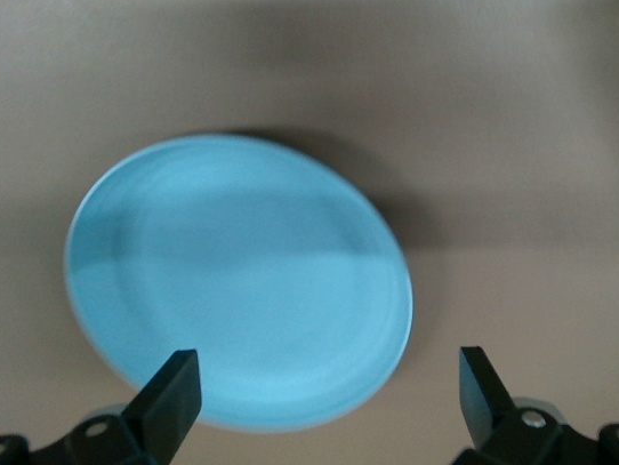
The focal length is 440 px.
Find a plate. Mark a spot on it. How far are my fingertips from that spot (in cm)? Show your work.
Where the fingertips would meet: at (331, 353), depth ≈ 16.4 cm
Plate: at (239, 277), depth ≈ 28.0 cm
Ahead = object depth - fingertip depth = 28.0 - 16.4 = 11.6 cm
Right of the fingertips ≈ -6.6 cm
Down from the fingertips ≈ -0.6 cm
Total distance = sqrt(ahead^2 + right^2 + down^2) = sqrt(11.6^2 + (-6.6)^2 + (-0.6)^2) = 13.4 cm
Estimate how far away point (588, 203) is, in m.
0.243
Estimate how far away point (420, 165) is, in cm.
24.3
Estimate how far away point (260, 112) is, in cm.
23.9
